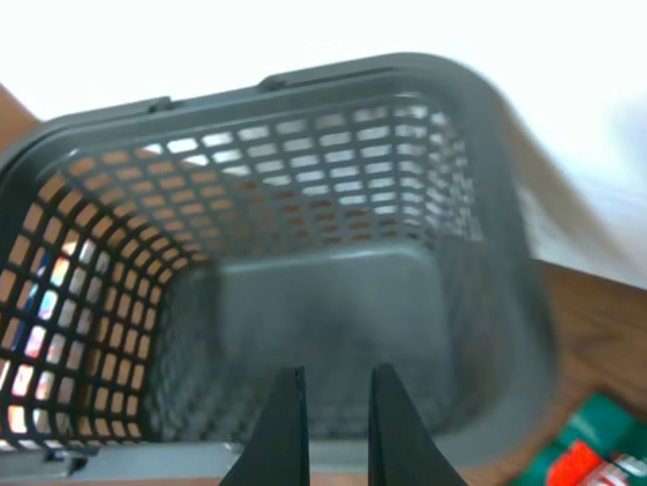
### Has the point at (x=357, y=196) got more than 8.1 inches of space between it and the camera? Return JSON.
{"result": true}

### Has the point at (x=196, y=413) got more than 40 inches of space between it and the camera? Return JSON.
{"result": false}

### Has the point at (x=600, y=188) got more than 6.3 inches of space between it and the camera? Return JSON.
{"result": true}

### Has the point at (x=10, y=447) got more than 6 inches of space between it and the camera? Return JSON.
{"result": true}

